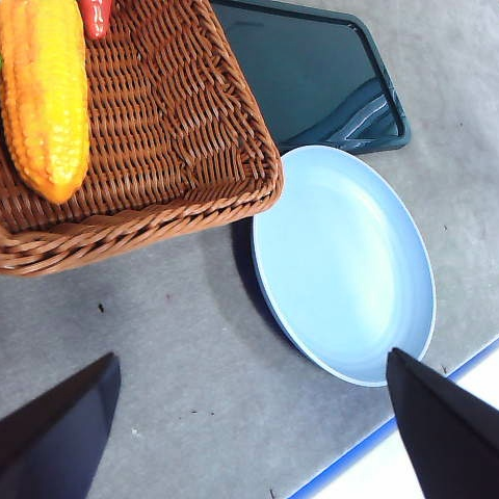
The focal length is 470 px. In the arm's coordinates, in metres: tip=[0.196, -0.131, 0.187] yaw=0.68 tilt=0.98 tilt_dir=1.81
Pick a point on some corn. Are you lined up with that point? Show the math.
Corn: at (42, 92)
Spot straight below the gripper: (87, 437)
Offset right in the picture ≈ -0.065 m
Offset up in the picture ≈ 0.152 m
Picture right, in the arm's axes = (cos(yaw), sin(yaw)) = (cos(0.68), sin(0.68)) = (0.778, 0.629)
Picture up, in the arm's axes = (-sin(yaw), cos(yaw)) = (-0.629, 0.778)
Move = offset right · picture right + offset up · picture up = -0.065 · (0.778, 0.629) + 0.152 · (-0.629, 0.778) = (-0.146, 0.077) m
Target = tip + move = (0.196, -0.131) + (-0.146, 0.077) = (0.050, -0.054) m
Distance to move = √((-0.146)² + 0.077²) = 0.165 m
Lined up (within 0.02 m)? 0.165 ≥ 0.02, so no
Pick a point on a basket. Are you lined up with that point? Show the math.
Basket: at (176, 186)
Spot straight below the gripper: (87, 437)
Offset right in the picture ≈ 0.027 m
Offset up in the picture ≈ 0.158 m
Picture right, in the arm's axes = (cos(yaw), sin(yaw)) = (cos(0.68), sin(0.68)) = (0.778, 0.629)
Picture up, in the arm's axes = (-sin(yaw), cos(yaw)) = (-0.629, 0.778)
Move = offset right · picture right + offset up · picture up = 0.027 · (0.778, 0.629) + 0.158 · (-0.629, 0.778) = (-0.078, 0.140) m
Target = tip + move = (0.196, -0.131) + (-0.078, 0.140) = (0.118, 0.009) m
Distance to move = √((-0.078)² + 0.140²) = 0.160 m
Lined up (within 0.02 m)? 0.160 ≥ 0.02, so no
